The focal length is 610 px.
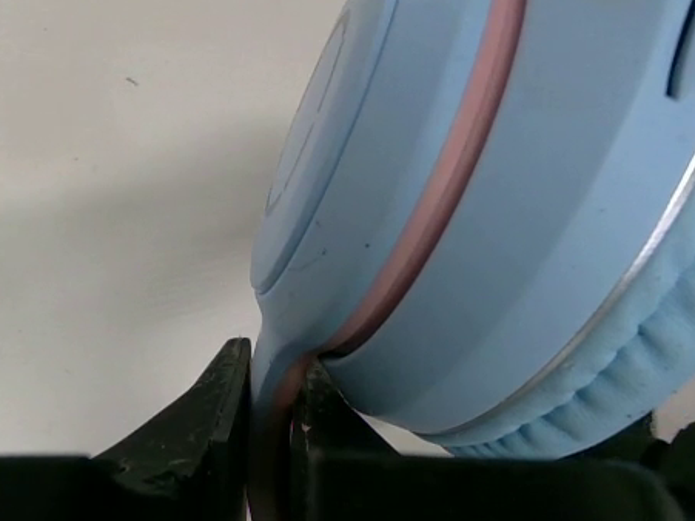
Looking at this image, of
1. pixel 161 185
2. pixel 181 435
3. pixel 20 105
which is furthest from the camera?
pixel 161 185

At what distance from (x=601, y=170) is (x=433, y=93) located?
0.086 ft

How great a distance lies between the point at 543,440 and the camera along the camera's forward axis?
4.15 inches

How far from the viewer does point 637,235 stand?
0.088 m

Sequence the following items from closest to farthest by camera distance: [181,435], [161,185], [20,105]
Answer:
[181,435], [20,105], [161,185]

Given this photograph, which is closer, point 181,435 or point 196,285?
point 181,435

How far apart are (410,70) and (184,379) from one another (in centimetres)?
29.3

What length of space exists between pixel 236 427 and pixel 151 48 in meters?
0.294

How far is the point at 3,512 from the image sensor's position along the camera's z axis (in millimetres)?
30

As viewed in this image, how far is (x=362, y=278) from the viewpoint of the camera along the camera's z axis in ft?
0.335

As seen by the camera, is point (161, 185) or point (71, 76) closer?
point (71, 76)

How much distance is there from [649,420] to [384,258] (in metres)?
0.633

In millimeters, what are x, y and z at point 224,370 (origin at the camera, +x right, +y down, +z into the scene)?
(-25, 22, 120)

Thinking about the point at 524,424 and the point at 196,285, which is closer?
the point at 524,424

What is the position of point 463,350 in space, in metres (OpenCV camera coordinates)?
(0.018, 0.015, 0.098)

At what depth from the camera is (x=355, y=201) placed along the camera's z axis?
10.1cm

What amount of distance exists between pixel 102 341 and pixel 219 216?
0.324 feet

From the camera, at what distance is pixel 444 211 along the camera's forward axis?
95mm

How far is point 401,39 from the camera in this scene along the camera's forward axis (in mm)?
99

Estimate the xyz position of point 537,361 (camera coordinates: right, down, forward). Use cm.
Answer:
(2.9, 1.6, 9.5)

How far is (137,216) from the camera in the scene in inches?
13.01

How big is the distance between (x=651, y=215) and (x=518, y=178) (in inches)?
0.73

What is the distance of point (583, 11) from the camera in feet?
0.297
